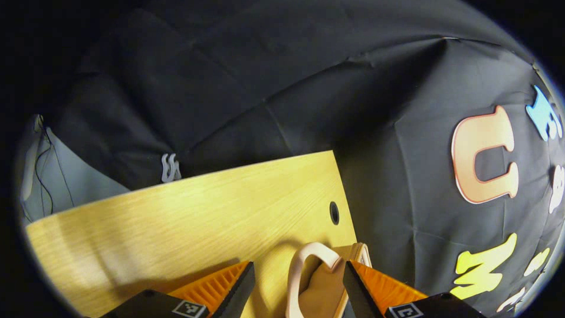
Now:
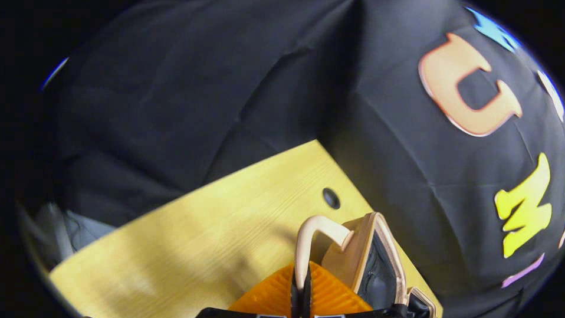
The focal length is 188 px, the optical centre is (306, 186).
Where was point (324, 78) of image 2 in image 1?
[370, 99]
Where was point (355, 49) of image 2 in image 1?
[412, 86]
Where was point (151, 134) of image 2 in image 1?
[173, 79]
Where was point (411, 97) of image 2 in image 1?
[436, 148]
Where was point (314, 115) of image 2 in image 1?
[339, 128]
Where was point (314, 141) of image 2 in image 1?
[329, 152]
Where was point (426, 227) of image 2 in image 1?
[390, 264]
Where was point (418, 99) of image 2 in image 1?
[440, 153]
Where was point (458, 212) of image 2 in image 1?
[425, 260]
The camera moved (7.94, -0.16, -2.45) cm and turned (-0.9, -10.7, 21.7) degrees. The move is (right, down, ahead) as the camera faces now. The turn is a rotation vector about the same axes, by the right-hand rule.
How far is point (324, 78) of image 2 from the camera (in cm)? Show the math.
Same point in image 1: (370, 99)
Lens distortion: too large to triangulate
Depth by eye ≈ 38.6 cm
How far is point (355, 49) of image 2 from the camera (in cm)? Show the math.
Same point in image 1: (412, 86)
Lens distortion: too large to triangulate
Depth by eye ≈ 32.1 cm
